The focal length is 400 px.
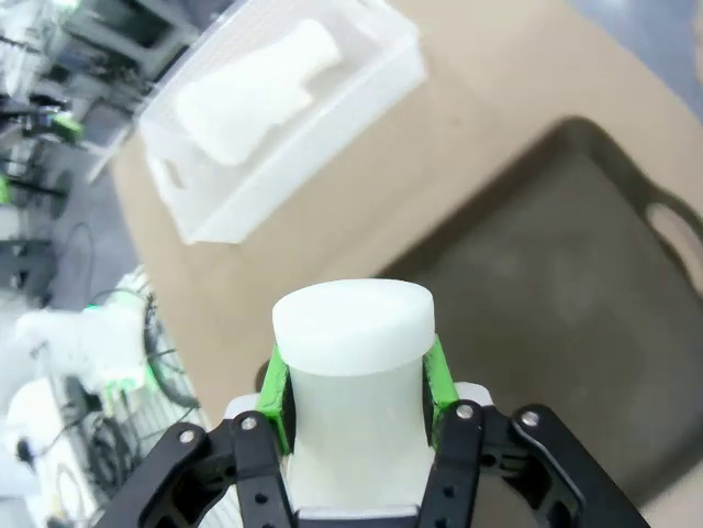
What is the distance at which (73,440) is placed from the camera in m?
0.708

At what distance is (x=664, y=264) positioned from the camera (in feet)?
0.824

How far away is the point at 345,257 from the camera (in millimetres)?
369

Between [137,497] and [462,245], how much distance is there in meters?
0.293

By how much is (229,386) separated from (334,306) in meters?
0.331

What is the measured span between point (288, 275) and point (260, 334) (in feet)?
0.227

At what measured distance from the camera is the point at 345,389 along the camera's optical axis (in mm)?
119

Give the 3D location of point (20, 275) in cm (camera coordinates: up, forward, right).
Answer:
(-0.8, 201.8, -224.4)

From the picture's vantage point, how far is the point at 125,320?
66.0 centimetres

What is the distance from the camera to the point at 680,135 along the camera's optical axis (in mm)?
249

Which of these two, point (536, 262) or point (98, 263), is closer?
point (536, 262)

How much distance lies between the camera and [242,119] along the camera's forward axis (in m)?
0.354

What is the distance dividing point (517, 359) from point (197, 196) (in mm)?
363

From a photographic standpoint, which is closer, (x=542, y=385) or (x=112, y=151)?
(x=542, y=385)

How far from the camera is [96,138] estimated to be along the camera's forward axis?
215.2cm

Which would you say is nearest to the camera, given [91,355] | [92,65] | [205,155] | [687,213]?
[687,213]

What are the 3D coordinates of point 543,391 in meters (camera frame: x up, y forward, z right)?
(-0.093, 0.284, 0.151)

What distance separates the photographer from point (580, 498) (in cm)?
7.1

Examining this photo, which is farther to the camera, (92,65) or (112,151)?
(112,151)

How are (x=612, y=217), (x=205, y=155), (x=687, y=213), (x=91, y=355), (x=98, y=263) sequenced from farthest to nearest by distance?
1. (x=98, y=263)
2. (x=91, y=355)
3. (x=205, y=155)
4. (x=612, y=217)
5. (x=687, y=213)

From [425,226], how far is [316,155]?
0.121m

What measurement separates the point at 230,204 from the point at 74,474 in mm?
823

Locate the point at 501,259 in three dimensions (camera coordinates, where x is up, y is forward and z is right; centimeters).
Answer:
(1.2, 30.9, 12.1)
